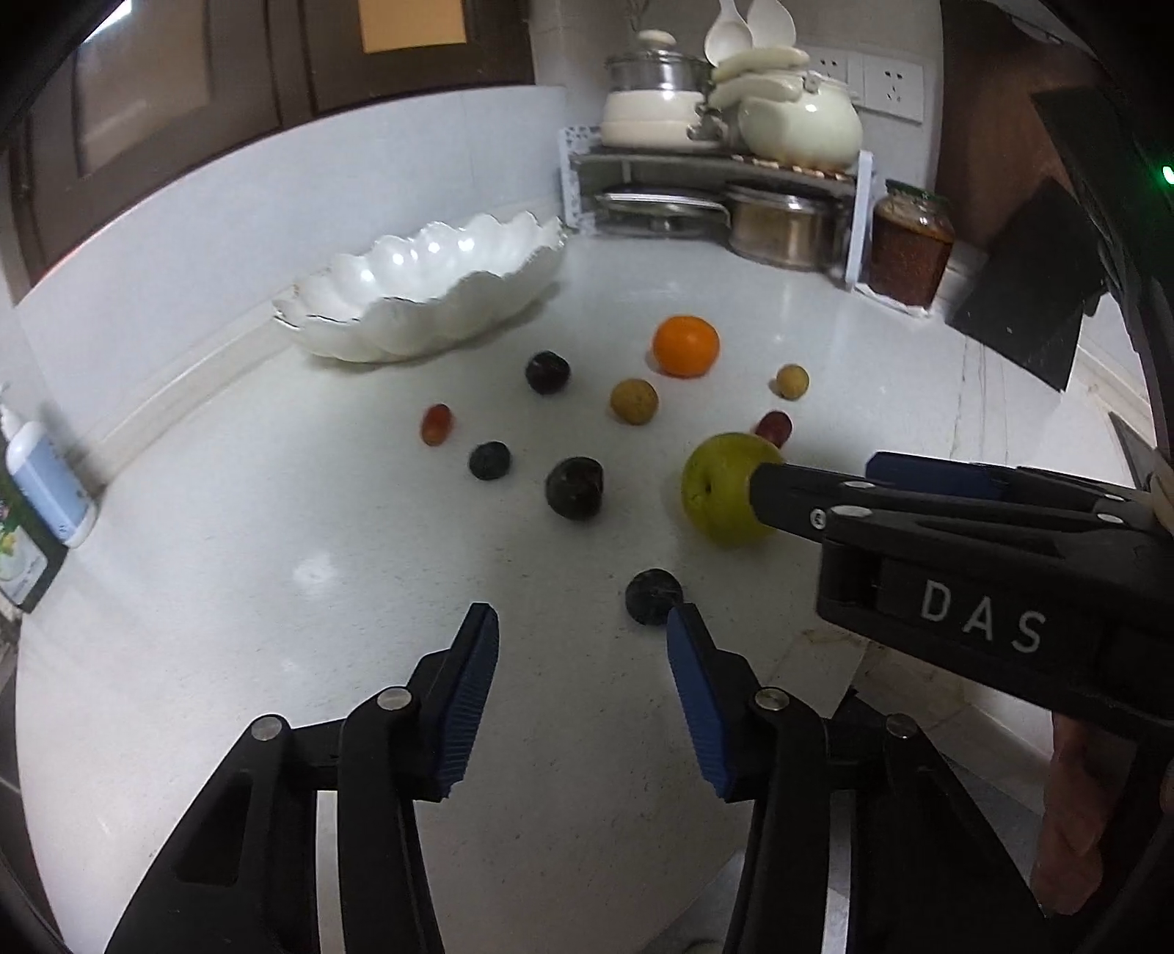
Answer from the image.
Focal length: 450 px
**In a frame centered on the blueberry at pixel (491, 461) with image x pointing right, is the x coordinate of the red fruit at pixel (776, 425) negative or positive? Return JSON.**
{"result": "positive"}

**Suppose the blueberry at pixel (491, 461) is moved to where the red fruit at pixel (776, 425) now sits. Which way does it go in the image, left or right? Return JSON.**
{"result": "right"}

